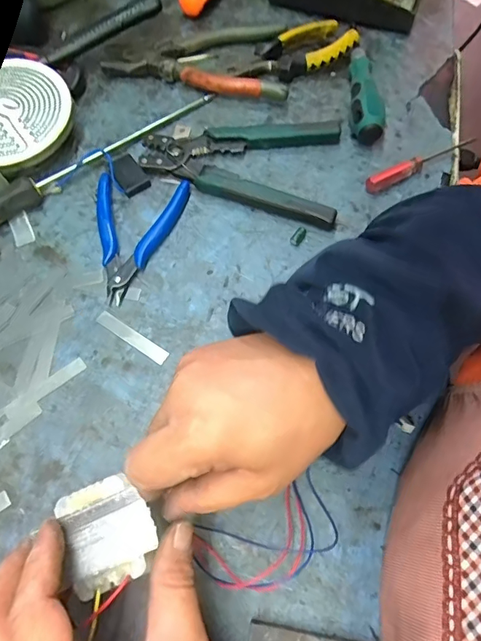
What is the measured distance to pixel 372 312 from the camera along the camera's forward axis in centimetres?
24.3

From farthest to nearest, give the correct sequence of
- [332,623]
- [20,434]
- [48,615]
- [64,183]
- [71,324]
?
[64,183] → [71,324] → [20,434] → [332,623] → [48,615]

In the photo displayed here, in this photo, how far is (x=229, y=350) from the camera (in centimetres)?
25.1

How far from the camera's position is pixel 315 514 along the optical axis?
0.310 meters

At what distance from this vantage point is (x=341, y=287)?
0.253 m

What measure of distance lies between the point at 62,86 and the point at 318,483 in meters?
0.403

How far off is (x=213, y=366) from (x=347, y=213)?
23.6 centimetres

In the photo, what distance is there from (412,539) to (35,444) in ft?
0.845

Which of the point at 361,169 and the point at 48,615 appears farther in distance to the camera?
the point at 361,169

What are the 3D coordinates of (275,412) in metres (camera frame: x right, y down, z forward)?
(0.017, 0.045, 0.224)

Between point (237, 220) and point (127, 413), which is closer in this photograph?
point (127, 413)

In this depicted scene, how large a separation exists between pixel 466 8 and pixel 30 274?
2557 mm

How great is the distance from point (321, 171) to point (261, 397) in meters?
0.274

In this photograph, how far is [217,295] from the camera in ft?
1.229

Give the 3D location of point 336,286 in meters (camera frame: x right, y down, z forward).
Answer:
(0.054, -0.019, 0.256)

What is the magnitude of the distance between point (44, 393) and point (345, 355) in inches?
9.28

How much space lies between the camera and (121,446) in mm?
331

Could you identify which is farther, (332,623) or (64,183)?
(64,183)

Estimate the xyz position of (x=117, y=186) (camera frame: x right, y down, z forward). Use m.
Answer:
(-0.110, -0.120, 0.408)

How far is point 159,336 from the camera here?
36.3cm

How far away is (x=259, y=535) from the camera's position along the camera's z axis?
12.14 inches

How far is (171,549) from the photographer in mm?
246

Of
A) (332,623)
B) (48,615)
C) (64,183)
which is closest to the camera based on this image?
(48,615)
